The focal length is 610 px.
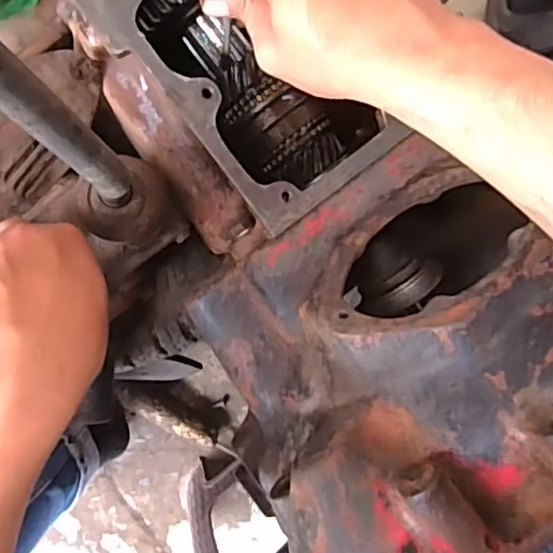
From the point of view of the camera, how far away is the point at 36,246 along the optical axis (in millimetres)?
308

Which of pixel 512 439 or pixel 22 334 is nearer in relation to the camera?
pixel 22 334

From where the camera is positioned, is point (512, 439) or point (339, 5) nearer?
point (339, 5)

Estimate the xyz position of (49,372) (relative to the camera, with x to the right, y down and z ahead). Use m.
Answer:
(-0.105, 0.043, 0.272)

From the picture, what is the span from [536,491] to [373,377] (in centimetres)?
9.3

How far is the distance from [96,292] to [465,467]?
0.687ft

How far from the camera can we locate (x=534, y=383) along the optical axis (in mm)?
335

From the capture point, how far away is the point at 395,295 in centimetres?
46.3

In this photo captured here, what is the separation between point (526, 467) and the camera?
330 millimetres

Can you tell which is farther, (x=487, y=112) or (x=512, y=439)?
(x=512, y=439)

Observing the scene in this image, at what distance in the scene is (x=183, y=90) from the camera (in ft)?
1.260

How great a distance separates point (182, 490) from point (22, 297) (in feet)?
1.850

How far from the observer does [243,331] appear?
43.5 centimetres

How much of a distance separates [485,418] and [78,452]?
0.408 meters

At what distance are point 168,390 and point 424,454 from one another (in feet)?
1.505

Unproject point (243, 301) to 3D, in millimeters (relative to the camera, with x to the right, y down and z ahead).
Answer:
(-26, 16, 434)

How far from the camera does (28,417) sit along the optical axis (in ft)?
0.854

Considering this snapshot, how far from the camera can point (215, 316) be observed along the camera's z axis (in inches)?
17.10

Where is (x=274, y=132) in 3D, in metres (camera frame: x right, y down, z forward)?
(-0.004, -0.109, 0.452)

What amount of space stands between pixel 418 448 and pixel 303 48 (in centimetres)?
21.8

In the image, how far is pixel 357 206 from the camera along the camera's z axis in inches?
16.42
